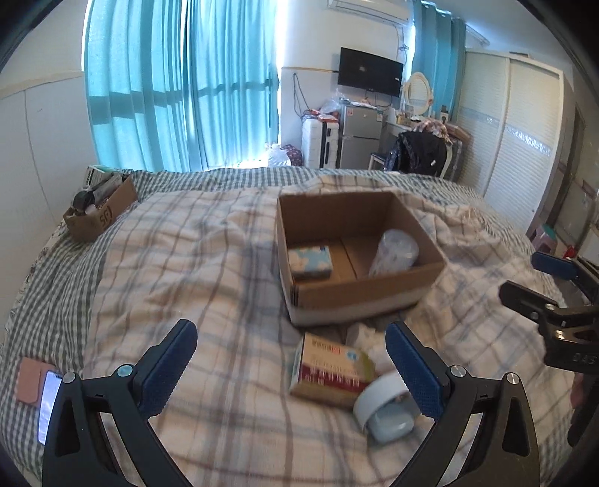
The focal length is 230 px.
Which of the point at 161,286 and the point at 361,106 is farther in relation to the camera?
the point at 361,106

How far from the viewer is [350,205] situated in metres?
0.394

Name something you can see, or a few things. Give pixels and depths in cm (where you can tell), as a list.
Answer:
- cardboard box [359, 288]: 25.2 cm
- clear cup [394, 253]
- bed [179, 262]: 34.4 cm
- tissue pack [310, 262]: 37.7 cm
- carton [331, 368]: 22.7 cm

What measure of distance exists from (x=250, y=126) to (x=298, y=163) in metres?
0.681

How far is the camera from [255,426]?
0.482 feet

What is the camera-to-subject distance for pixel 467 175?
2.054m

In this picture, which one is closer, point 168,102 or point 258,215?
point 258,215

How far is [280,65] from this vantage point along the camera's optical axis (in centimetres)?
166.7

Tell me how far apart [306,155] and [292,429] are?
2.161m

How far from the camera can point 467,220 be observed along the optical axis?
0.458m

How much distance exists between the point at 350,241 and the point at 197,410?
15.09 inches

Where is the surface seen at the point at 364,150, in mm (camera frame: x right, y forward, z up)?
(704, 1959, 1007)

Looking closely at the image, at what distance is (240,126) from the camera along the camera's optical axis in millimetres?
2093

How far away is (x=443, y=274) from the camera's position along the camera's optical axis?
356 mm

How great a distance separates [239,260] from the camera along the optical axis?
360mm

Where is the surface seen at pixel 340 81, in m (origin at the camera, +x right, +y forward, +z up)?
(0.489, 1.742, 1.717)

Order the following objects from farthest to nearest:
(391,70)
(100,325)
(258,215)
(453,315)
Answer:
(391,70) > (258,215) > (453,315) > (100,325)

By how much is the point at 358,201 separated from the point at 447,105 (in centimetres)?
290.7
